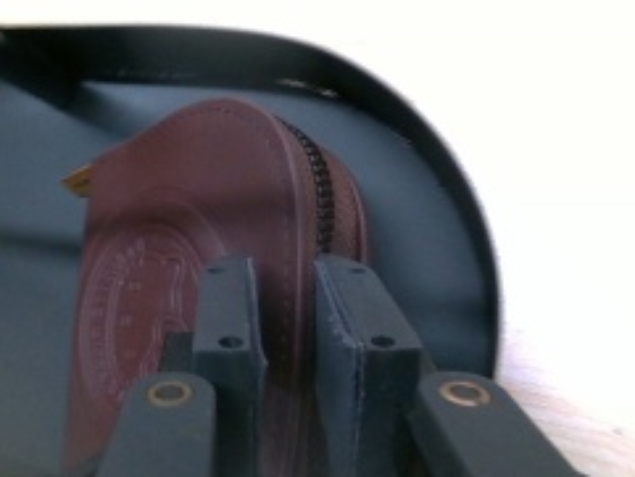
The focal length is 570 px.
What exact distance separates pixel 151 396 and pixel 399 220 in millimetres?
103

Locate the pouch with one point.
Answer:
(227, 217)

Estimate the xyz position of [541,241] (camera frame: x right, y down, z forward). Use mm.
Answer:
(55, 1, 152)

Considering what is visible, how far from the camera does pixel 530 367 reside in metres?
0.147

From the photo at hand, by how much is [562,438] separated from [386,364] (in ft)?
0.293

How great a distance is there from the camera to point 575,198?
0.152 metres

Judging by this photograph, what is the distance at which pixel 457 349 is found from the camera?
149 millimetres

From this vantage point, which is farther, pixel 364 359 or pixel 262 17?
pixel 262 17

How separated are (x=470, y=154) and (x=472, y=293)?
0.122ft

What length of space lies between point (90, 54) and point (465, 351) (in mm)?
139

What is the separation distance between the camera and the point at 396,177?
0.160 metres

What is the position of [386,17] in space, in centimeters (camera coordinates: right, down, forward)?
(1.9, -6.3, 17.2)

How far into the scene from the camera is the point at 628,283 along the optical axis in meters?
0.146

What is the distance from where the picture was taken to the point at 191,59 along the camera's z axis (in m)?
0.167

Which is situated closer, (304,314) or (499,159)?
(304,314)

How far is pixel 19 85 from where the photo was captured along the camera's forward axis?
17.1cm

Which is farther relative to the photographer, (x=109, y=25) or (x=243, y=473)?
(x=109, y=25)

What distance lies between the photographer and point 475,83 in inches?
6.42
